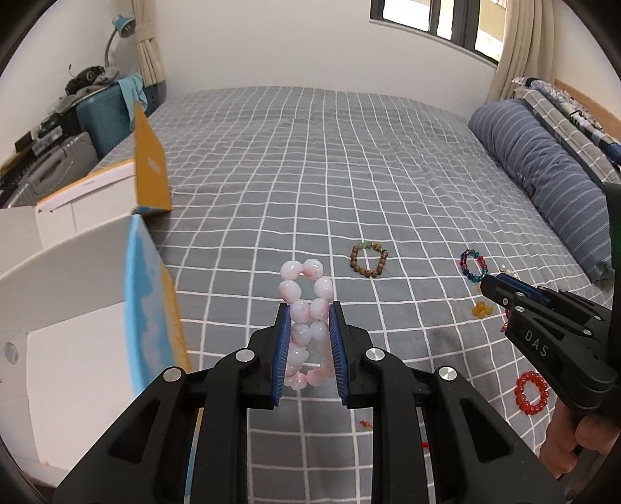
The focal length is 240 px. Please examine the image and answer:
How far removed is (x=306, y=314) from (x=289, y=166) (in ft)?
1.428

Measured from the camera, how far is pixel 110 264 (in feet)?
0.642

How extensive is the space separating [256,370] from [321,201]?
35.9 cm

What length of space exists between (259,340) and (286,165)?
0.474 metres

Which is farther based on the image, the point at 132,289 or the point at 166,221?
the point at 166,221

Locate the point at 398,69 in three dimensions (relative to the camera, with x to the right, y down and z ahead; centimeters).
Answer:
(41.1, -84.6, 79.1)

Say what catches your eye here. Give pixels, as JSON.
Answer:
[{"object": "pink-and-white bead bracelet", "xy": [307, 310]}, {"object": "open white cardboard box", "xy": [58, 310]}]

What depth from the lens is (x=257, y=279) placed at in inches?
11.13

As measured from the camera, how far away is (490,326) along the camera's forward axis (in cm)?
24.5

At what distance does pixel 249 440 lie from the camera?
0.164m

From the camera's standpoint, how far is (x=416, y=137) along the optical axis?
715 mm

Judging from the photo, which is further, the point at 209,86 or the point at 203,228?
the point at 209,86

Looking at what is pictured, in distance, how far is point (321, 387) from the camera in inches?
8.03

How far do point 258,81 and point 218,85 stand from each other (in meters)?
0.197

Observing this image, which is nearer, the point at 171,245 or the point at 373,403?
the point at 373,403

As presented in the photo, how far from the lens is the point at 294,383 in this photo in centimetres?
11.8

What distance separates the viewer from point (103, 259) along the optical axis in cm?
18.7

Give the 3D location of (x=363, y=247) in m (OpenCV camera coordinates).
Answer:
(0.078, -0.009, 0.333)
